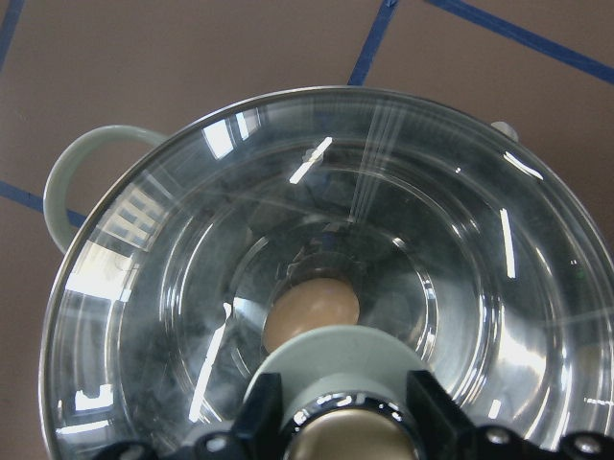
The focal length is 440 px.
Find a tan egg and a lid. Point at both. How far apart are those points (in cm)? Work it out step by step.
Tan egg: at (320, 302), depth ~ 26.2 cm
Lid: at (387, 194), depth ~ 23.0 cm
Difference across the image ~ 7.0 cm
Depth difference = 26.2 - 23.0 = 3.2 cm
Total distance = sqrt(difference across the image**2 + depth difference**2) = sqrt(7.0**2 + 3.2**2) = 7.7 cm
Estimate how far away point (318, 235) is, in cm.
25.5
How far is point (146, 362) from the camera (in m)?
0.215
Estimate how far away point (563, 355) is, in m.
0.200
